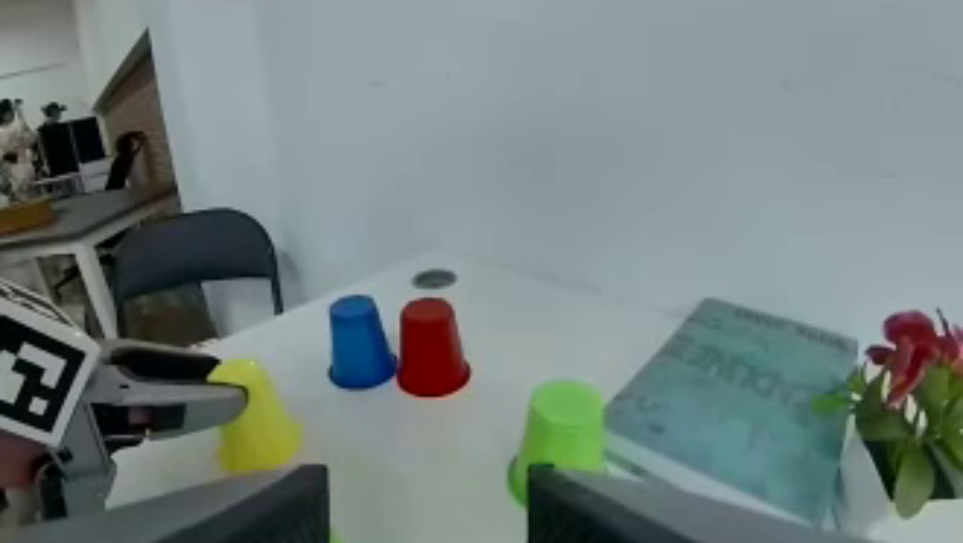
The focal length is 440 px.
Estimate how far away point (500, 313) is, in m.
0.535
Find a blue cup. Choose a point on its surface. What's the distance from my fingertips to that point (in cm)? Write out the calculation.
Where the fingertips would meet: pixel (400, 461), depth ≈ 10.7 cm
Blue cup: pixel (360, 345), depth ≈ 41.5 cm
Forward = object depth - fingertip depth = 41.5 - 10.7 = 30.8 cm
Right of the fingertips ≈ -5.7 cm
Down from the fingertips ≈ 3.5 cm
Distance = √(forward² + right² + down²) = √(30.8² + (-5.7)² + 3.5²) = 31.5 cm
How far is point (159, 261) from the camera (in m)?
1.060
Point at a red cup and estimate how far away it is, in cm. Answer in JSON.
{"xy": [436, 372], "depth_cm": 39.9}
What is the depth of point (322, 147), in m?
0.959
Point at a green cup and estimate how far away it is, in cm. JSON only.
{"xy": [567, 413], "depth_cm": 26.1}
